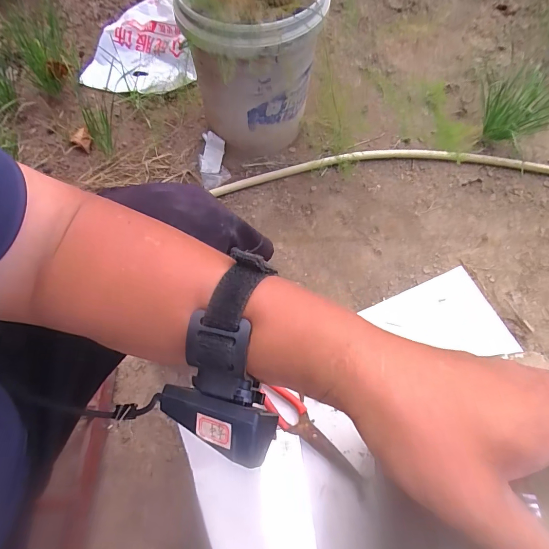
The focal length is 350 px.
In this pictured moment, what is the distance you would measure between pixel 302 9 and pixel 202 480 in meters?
0.714

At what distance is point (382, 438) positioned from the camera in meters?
0.168

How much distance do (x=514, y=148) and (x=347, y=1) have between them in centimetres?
67.2

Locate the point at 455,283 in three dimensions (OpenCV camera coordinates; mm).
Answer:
(210, 8, 422)

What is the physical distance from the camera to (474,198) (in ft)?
2.884

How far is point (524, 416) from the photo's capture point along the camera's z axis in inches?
6.26

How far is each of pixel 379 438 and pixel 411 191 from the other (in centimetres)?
83.2

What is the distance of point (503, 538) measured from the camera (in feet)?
0.510

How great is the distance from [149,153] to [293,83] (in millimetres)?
445

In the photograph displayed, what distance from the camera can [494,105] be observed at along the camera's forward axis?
2.749 feet

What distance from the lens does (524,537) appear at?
15.7 cm

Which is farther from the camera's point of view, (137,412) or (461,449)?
(137,412)

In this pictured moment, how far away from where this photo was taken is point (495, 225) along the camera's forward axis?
859 mm

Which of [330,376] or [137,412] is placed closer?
[330,376]

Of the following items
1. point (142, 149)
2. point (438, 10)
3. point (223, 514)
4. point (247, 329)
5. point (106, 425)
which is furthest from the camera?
point (438, 10)

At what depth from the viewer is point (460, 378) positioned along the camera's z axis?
0.548 ft

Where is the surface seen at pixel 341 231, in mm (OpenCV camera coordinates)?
(161, -107, 851)

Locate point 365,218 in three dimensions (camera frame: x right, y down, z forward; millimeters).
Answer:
(222, -139, 863)

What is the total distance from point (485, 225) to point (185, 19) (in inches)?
31.88

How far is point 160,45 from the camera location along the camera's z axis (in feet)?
3.512

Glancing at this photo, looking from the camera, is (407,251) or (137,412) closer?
(137,412)

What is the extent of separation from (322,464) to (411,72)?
3.541 ft

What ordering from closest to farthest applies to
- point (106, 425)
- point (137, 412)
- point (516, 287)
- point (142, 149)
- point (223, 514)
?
point (137, 412) → point (223, 514) → point (106, 425) → point (516, 287) → point (142, 149)
